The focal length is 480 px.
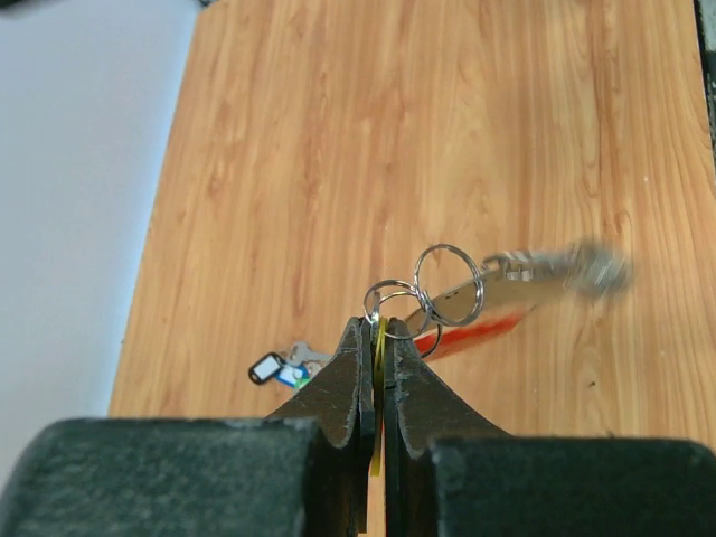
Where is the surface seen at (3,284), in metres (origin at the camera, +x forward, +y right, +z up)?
(0.623, -0.442, -0.020)

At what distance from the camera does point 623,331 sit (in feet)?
0.992

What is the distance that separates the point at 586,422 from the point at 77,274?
0.668m

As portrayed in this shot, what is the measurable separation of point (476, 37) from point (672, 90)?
0.190 metres

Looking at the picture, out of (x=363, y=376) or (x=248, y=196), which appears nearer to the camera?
(x=363, y=376)

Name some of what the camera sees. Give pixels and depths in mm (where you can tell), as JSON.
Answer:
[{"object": "blurred silver keys", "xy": [563, 266], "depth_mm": 338}, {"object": "red keyring", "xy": [473, 331]}]

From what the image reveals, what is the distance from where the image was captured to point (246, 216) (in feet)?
1.958

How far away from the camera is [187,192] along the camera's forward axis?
706 mm

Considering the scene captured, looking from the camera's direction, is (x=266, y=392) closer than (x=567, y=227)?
No

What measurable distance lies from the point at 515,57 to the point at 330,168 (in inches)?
8.42

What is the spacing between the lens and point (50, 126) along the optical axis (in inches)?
26.91

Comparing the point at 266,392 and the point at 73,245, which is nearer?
the point at 266,392

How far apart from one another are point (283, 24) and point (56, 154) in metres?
0.362

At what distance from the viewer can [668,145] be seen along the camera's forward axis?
1.039 feet

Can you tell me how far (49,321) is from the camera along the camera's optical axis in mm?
657

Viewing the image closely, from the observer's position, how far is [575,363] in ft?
1.035

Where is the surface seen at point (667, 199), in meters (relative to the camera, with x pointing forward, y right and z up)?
(0.308, 0.205, 0.046)

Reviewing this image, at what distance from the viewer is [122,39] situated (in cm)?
77.7
